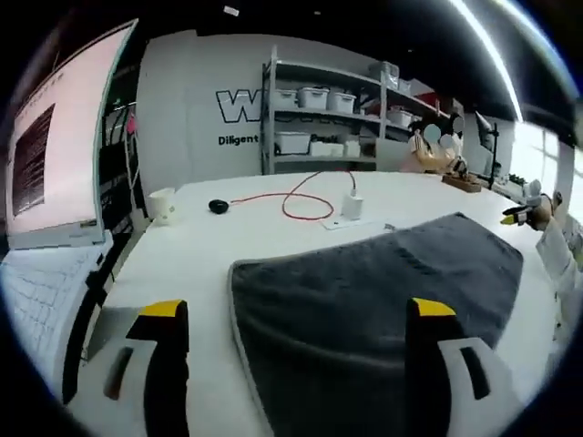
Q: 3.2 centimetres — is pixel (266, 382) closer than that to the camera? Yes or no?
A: No.
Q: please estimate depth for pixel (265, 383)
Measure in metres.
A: Estimated at 0.079 metres.
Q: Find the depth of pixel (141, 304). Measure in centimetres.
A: 13.2 centimetres.
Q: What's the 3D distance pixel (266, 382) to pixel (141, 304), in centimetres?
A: Straight line: 14.7 centimetres.
